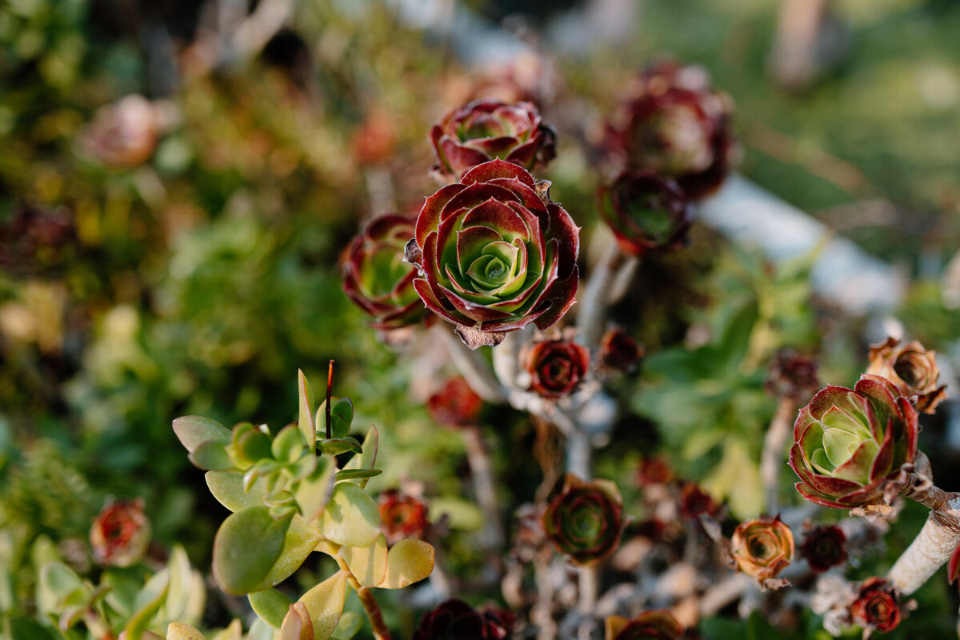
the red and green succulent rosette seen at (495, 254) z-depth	372 mm
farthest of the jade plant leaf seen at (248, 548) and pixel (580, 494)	Pixel (580, 494)
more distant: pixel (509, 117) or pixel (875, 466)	Pixel (509, 117)
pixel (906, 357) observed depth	420 mm
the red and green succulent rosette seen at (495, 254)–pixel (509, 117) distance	98 mm
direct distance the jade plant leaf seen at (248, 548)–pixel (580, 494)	190 mm
